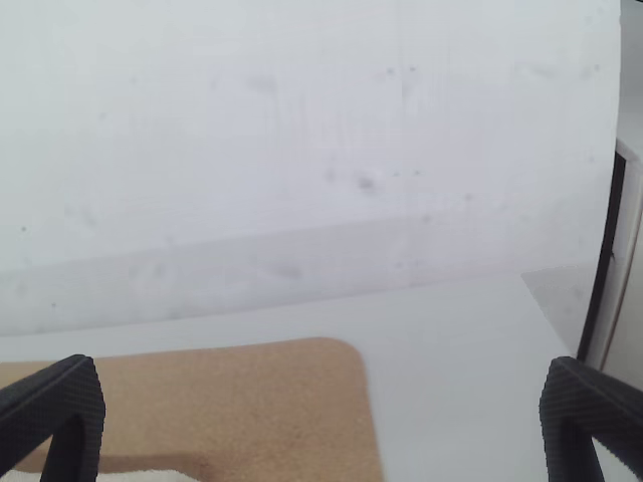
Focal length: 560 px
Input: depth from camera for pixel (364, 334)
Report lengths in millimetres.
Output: 493
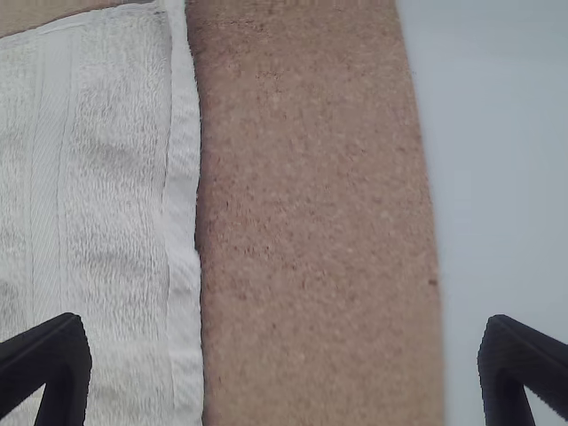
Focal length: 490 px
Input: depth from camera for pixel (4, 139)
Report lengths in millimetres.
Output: 212
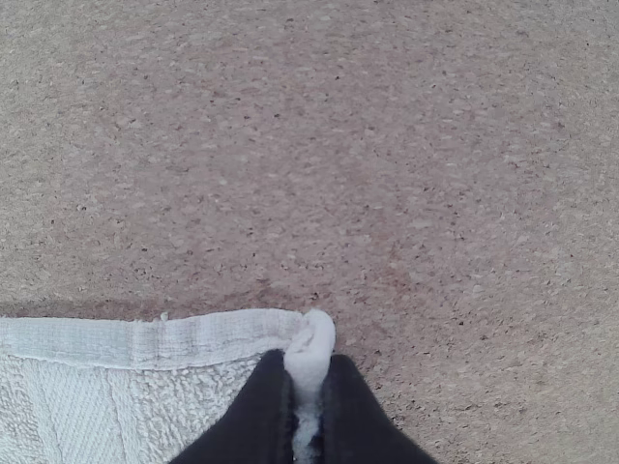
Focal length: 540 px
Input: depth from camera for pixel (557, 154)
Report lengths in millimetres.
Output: 105
